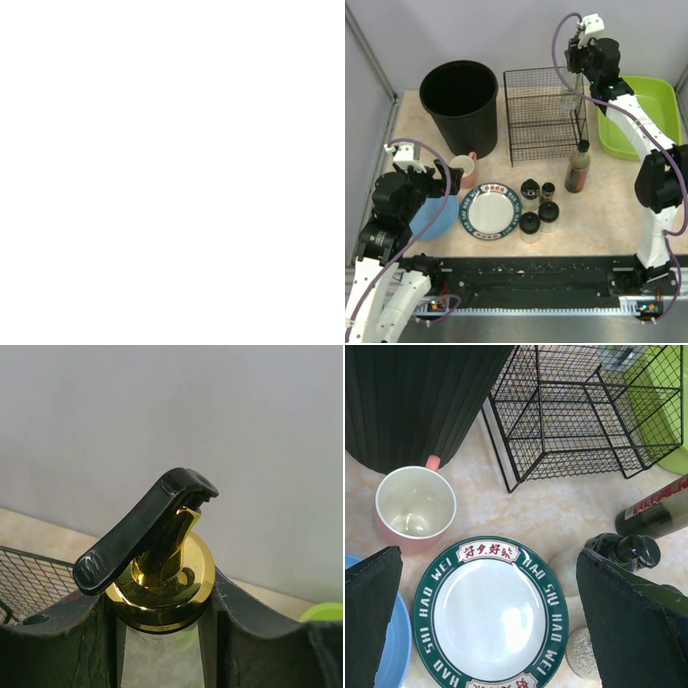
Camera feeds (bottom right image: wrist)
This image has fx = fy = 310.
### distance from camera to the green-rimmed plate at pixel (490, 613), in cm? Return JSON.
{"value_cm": 39.0}

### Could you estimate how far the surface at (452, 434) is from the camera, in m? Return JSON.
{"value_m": 0.361}

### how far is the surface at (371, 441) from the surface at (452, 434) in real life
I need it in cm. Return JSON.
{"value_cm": 9.4}

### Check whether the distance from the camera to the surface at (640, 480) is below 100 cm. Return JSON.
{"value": true}

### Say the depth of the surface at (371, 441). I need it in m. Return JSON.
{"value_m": 0.343}

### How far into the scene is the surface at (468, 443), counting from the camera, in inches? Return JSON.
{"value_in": 19.1}

